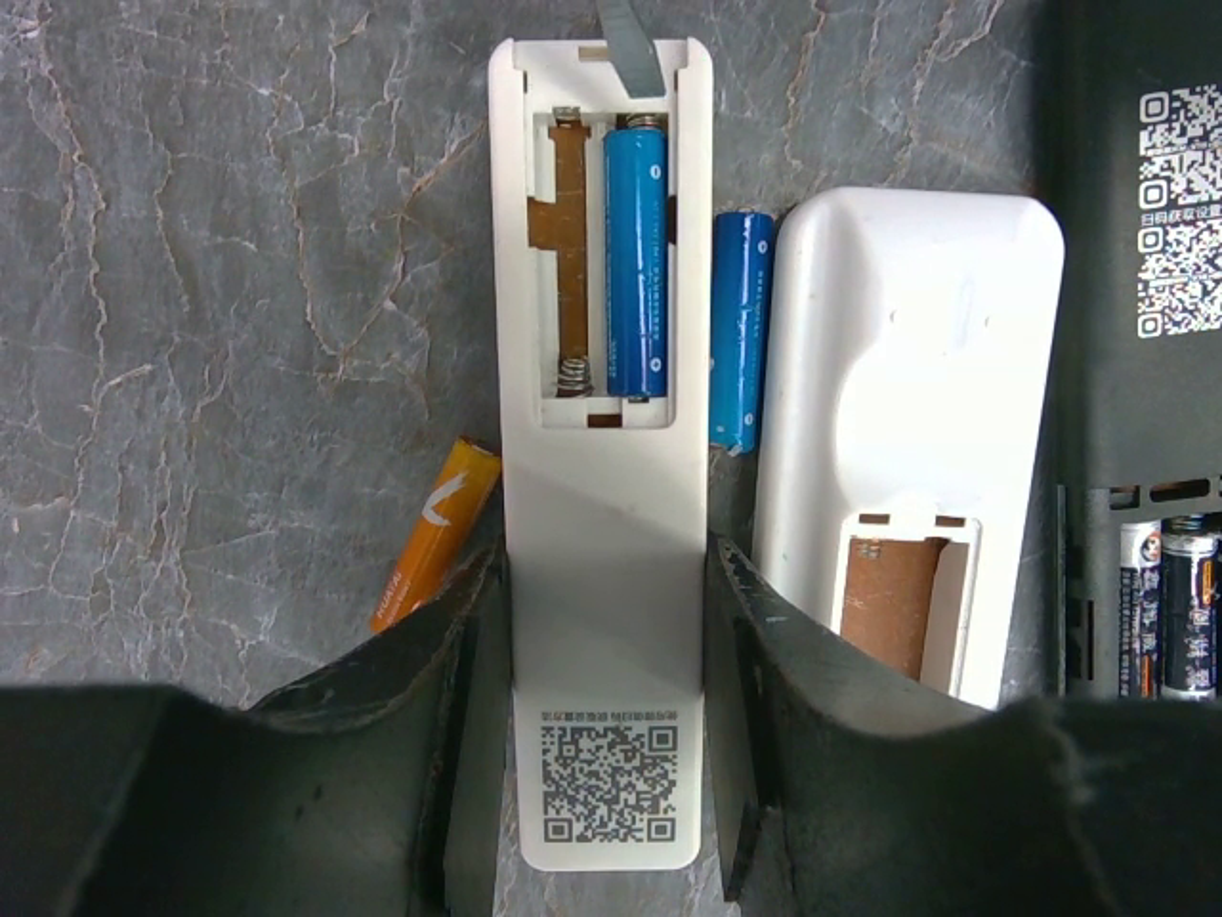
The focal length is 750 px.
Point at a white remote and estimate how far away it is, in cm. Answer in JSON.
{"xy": [596, 478], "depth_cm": 12.7}
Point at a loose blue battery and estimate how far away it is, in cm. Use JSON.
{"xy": [741, 329], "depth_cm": 13.2}
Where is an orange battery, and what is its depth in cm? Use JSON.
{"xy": [436, 532], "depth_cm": 14.1}
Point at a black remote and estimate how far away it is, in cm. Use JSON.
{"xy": [1146, 383], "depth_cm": 13.3}
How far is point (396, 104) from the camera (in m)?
0.135
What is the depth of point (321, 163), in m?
0.137
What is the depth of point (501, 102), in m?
0.116
